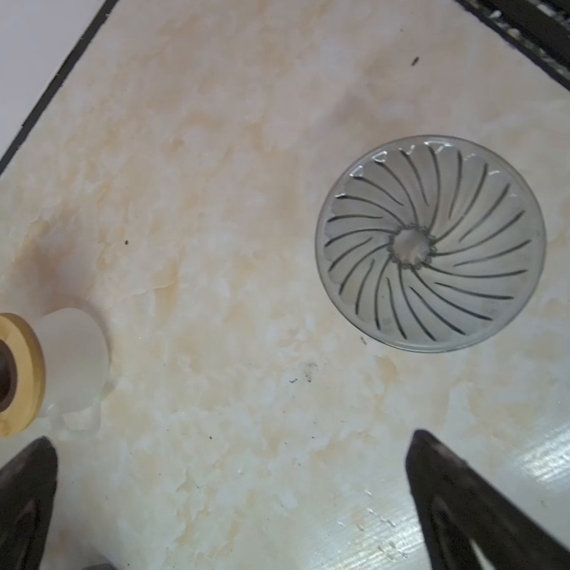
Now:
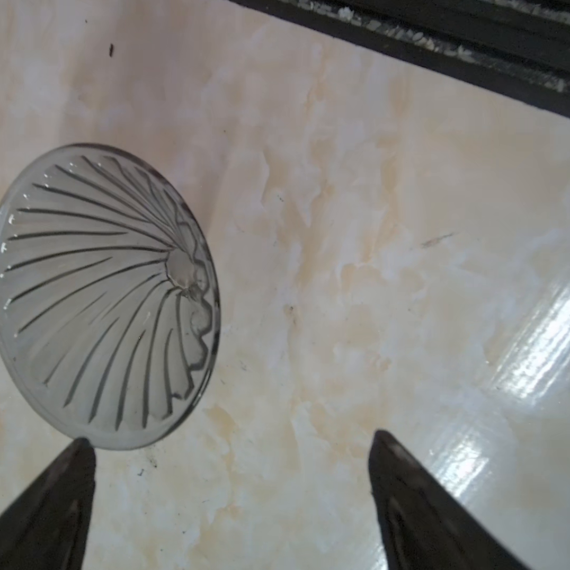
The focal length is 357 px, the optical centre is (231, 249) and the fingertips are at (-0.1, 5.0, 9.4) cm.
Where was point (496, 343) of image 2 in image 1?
out of view
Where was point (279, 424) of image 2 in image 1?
[438, 390]
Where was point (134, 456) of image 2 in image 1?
[292, 367]
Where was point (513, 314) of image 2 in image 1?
out of view
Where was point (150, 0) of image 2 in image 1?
[469, 39]
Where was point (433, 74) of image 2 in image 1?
out of view
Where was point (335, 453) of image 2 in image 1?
[478, 428]
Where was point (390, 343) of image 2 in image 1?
[564, 367]
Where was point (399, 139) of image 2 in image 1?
out of view
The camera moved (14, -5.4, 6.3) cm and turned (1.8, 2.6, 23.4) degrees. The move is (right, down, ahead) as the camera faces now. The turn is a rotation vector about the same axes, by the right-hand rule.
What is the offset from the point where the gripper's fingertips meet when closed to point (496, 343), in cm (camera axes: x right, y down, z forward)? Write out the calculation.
In image 1: out of view, so can't triangulate
Depth ~ 16.1 cm
Right of the camera ~ 12.0 cm
Down from the camera ~ 4.0 cm
From the fingertips = (right, down, depth) - fingertips = (12.0, 4.0, 16.1) - (-0.1, 5.0, 9.4) = (12.1, -1.0, 6.7) cm
Would the fingertips close on that exact spot? no
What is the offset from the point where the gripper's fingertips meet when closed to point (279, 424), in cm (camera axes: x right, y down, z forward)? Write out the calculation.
In image 1: (438, 390)
Lens distortion: small
Without the rotation = (438, 390) rotated by (-1.8, -2.6, -23.4) degrees = (459, 309)
Parallax in x = 459 - 279 = 180 px
Pixels from centre = 459 - 231 = 228 px
Depth = (focal length * move right - pixels from centre * move ahead) / parallax = (357 * 14 - 228 * 6.3) / 180 = (4998 - 1436.4) / 180 = 3561.6 / 180 = 19.8 cm
Right of the camera ~ 2.7 cm
Down from the camera ~ 9.1 cm
From the fingertips = (right, down, depth) - fingertips = (2.7, 9.1, 19.8) - (-0.1, 5.0, 9.4) = (2.8, 4.1, 10.4) cm
Would the fingertips close on that exact spot? no
